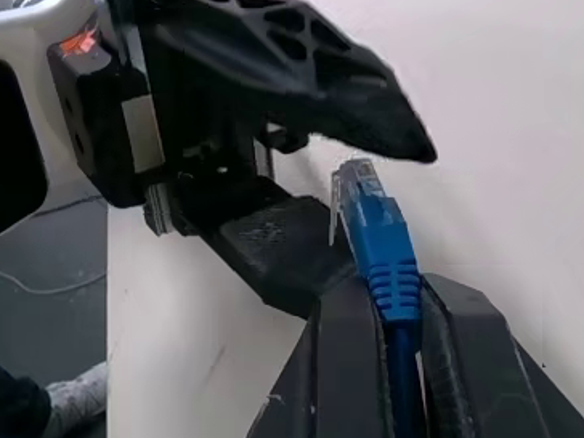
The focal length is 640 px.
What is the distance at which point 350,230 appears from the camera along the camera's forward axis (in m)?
0.102

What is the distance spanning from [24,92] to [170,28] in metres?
0.048

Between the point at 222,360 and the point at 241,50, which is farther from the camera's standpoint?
the point at 222,360

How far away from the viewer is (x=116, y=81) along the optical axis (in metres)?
0.152

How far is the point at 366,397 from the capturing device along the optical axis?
0.065m

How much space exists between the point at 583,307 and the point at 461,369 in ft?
0.439

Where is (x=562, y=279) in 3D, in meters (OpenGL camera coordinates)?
(0.084, -0.019, -0.191)

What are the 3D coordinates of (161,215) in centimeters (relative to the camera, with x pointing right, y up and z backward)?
(-3.7, 0.1, -18.5)

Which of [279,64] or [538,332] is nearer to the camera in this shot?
[279,64]

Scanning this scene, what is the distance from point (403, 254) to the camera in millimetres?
94

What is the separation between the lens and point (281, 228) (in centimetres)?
16.2

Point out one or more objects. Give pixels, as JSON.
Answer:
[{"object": "blue ethernet cable", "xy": [382, 249]}]

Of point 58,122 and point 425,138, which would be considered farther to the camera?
point 58,122

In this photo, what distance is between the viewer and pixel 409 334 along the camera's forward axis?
3.35 inches

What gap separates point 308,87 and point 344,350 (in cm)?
5.5

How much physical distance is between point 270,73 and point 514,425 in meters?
0.079

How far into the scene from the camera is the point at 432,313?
0.260ft

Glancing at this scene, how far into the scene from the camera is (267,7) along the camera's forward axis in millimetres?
127
